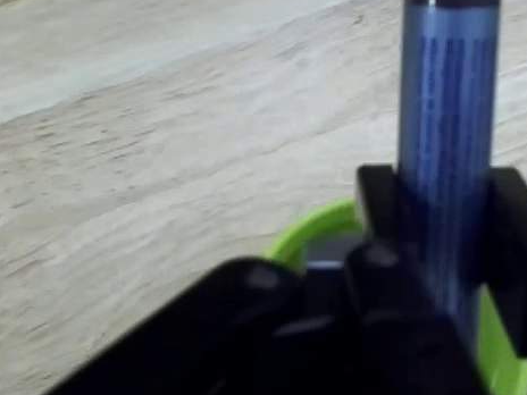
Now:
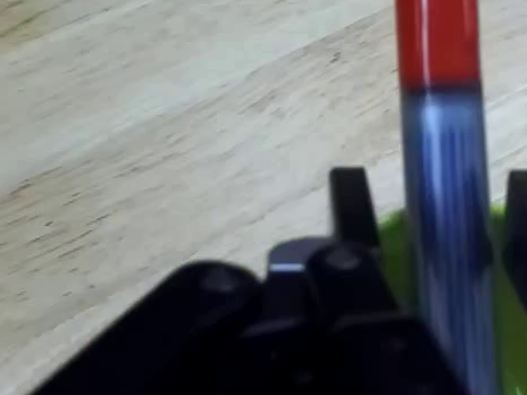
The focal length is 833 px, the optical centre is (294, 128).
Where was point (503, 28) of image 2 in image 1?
[512, 11]
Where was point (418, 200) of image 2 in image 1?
moved
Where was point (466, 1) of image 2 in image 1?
moved
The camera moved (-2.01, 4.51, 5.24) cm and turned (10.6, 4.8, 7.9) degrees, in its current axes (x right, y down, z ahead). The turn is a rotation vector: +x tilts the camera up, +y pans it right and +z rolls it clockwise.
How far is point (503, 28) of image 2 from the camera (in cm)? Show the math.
Same point in image 1: (512, 11)
Lens distortion: small
Corrected for the turn = (512, 11) rotated by (-10.6, -4.8, -7.9) degrees = (430, 143)
Shift in y = 143 - 28 = 115 px
Pixels from centre = 143 - 128 = 15 px
Depth = (focal length * move down - pixels from centre * move ahead) / shift = (833 * 4.51 - 15 * 5.24) / 115 = (3756.83 - 78.6) / 115 = 3678.23 / 115 = 32.0 cm
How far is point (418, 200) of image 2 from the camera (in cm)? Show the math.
Same point in image 1: it moved, so can't triangulate
Depth: about 16.8 cm
